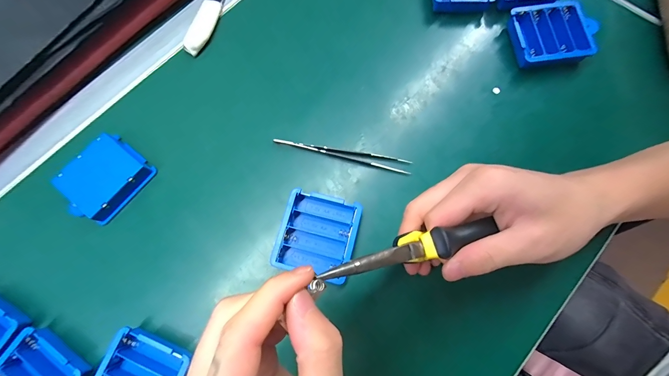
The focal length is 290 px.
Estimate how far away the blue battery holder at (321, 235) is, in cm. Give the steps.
Edge pixels: (336, 197), (316, 273)
True size across the line of sight ≈ 6.8 cm
Size in the image = sqrt((336 - 316)^2 + (273 - 197)^2) = 79 px
Depth = focal length * true size / size in the image = 290 * 6.8 / 79 = 25.0 cm
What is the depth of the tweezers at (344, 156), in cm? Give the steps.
Edge pixels: (273, 141), (411, 174)
True size across the line of sight ≈ 13.7 cm
Size in the image = sqrt((411 - 273)^2 + (174 - 141)^2) = 142 px
Depth = focal length * true size / size in the image = 290 * 13.7 / 142 = 28.0 cm
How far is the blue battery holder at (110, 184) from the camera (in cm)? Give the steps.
Edge pixels: (69, 211), (132, 148)
True size across the line of sight ≈ 8.5 cm
Size in the image = sqrt((132 - 69)^2 + (211 - 148)^2) = 89 px
Depth = focal length * true size / size in the image = 290 * 8.5 / 89 = 27.7 cm
